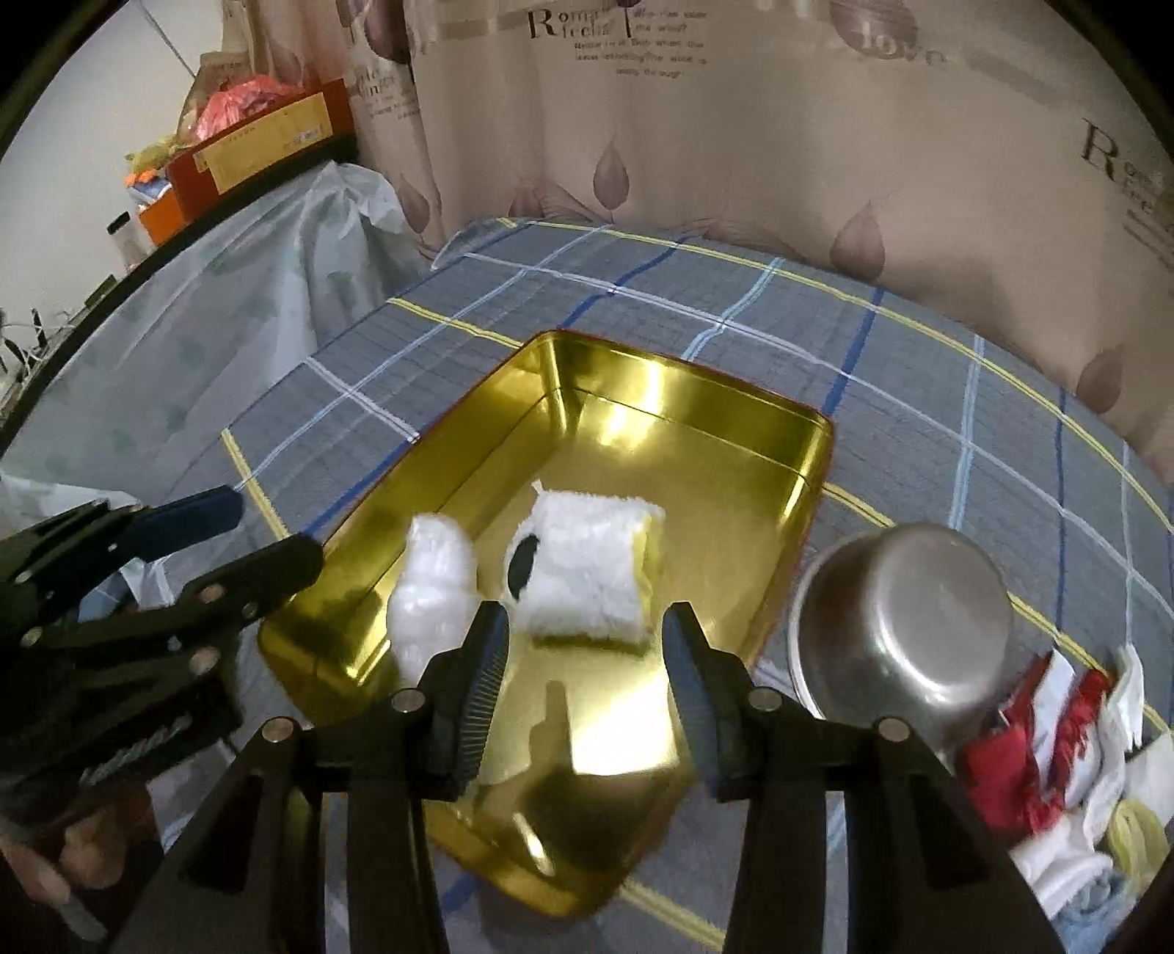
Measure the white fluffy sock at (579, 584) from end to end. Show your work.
Physical span ≈ 6.0 cm
Edge pixels: (573, 639), (590, 493)
Span in pixels = sqrt((590 - 573)^2 + (639 - 493)^2) = 147 px
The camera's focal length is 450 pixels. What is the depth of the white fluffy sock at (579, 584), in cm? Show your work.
Distance = focal length * physical span / span in pixels = 450 * 6.0 / 147 = 18.4 cm
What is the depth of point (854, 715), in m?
0.147
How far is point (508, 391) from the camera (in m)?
0.252
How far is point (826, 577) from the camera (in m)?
0.189
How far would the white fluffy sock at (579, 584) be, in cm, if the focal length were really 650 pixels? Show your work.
Distance = focal length * physical span / span in pixels = 650 * 6.0 / 147 = 26.5 cm
